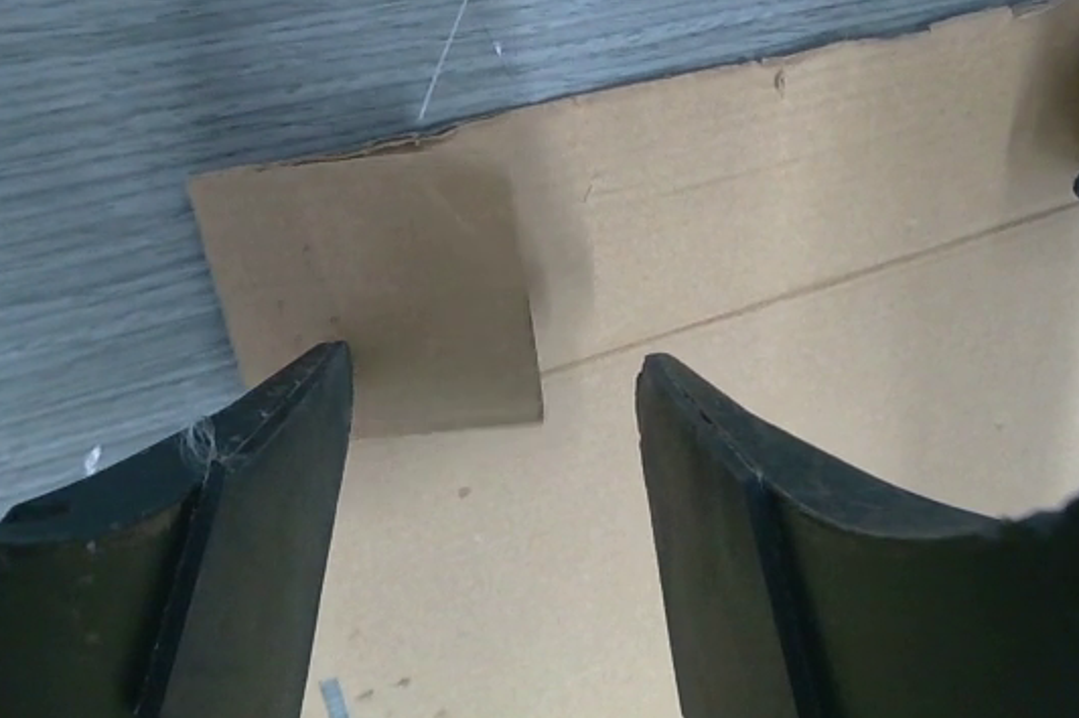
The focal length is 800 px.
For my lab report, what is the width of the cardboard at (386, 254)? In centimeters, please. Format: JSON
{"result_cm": 6.0}
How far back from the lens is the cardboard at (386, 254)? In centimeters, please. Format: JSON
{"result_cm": 15.4}
